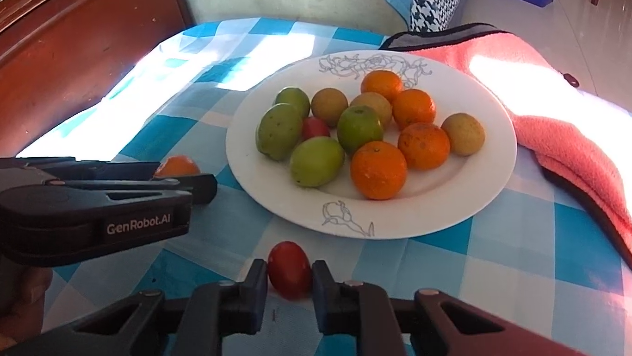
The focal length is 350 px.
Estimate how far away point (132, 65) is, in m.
0.405
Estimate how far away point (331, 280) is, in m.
0.109
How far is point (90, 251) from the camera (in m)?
0.103
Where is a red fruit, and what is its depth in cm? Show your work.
Pixel: (289, 270)
Edge pixels: (288, 241), (291, 300)
Apparent size = √((291 − 288)² + (300 − 241)²) = 59 px
Real size ≈ 2.5 cm
Depth = focal length × real size / apparent size = 350 × 2.5 / 59 = 14.8 cm
